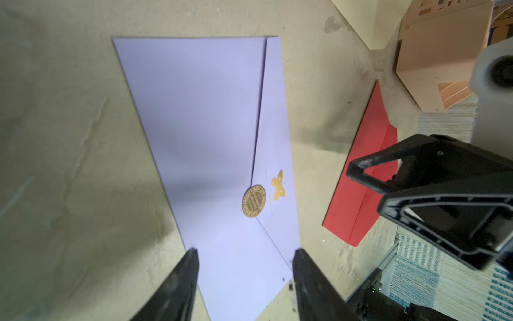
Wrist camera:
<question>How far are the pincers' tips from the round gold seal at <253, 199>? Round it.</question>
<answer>Around 5 centimetres.</answer>
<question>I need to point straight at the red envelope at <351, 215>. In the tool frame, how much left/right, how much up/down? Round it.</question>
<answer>Right 17 centimetres and down 12 centimetres.</answer>
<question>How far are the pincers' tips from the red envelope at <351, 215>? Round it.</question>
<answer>Around 26 centimetres.</answer>
